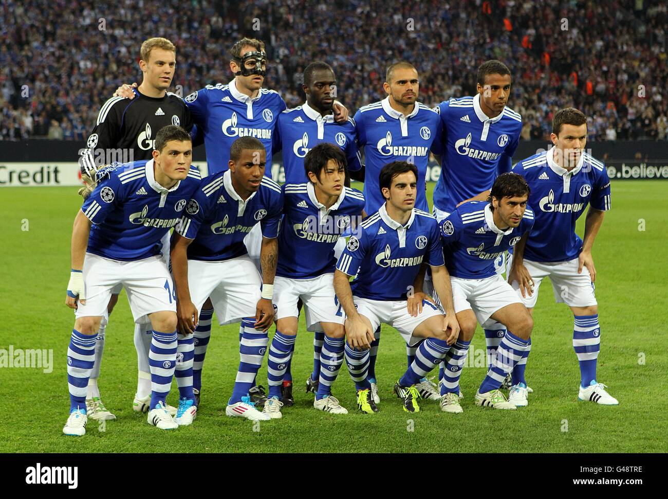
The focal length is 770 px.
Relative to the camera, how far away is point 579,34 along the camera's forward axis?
1313 inches

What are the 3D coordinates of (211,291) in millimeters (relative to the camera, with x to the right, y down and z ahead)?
(-864, 300, 5469)

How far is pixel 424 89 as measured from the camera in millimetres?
30844

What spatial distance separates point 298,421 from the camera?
17.3 feet

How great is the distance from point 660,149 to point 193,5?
19.1 m

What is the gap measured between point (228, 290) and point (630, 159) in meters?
24.0

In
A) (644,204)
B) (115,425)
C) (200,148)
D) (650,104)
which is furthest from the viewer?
(650,104)

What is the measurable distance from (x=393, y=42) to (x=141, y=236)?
29.1 metres

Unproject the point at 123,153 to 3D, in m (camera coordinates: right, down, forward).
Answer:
(-1.57, -0.71, 5.76)

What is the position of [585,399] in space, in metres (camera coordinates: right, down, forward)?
(1.86, 1.11, 5.72)

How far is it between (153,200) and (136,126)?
88cm

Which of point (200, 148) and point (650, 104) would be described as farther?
point (650, 104)

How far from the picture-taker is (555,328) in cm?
818

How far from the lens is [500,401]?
18.4 feet

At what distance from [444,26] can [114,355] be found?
29.3 meters

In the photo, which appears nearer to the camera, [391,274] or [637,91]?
[391,274]

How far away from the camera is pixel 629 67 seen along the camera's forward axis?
3228 centimetres

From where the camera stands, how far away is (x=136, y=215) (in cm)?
510

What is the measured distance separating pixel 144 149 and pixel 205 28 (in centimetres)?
2736

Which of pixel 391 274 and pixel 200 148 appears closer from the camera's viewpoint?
pixel 391 274

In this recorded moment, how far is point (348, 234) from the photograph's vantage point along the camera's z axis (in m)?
5.48

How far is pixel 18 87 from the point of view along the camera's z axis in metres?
27.2

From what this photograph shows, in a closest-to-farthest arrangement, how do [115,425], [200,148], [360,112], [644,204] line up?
[115,425] < [360,112] < [644,204] < [200,148]
